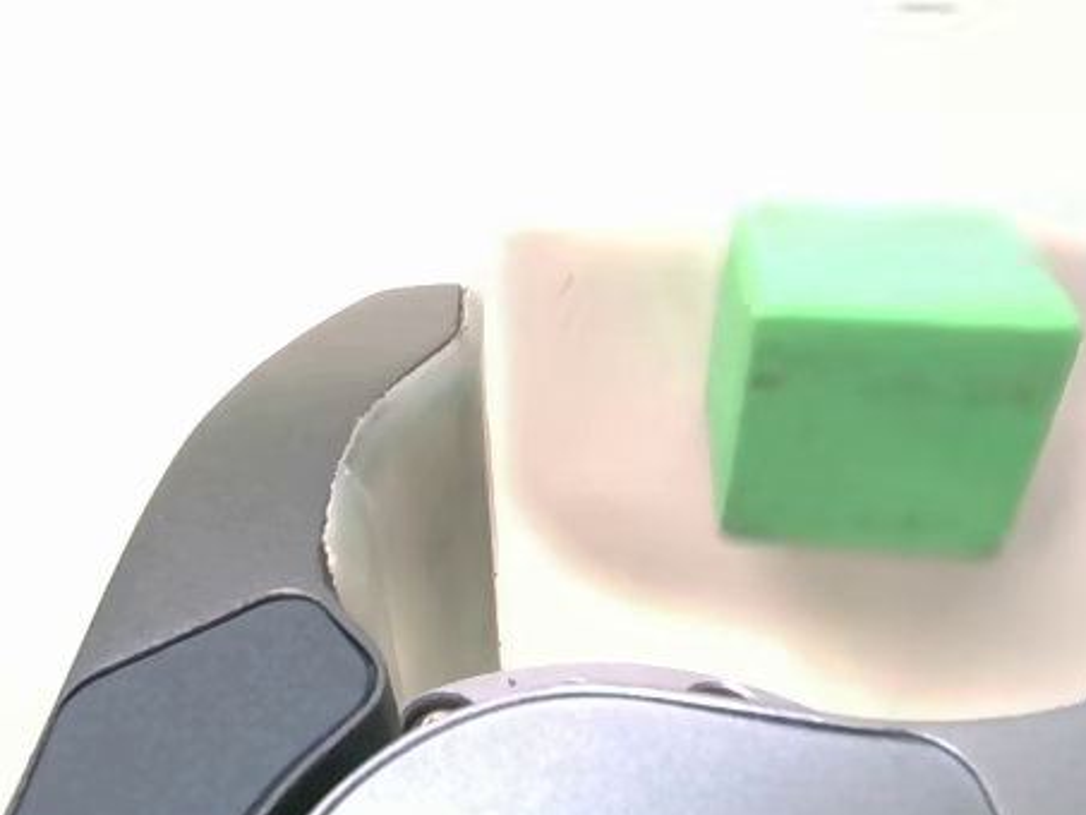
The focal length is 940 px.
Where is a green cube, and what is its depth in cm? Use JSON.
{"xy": [893, 355], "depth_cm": 12.1}
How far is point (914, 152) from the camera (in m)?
0.145
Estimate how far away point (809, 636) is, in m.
0.203
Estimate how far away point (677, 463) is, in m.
0.184
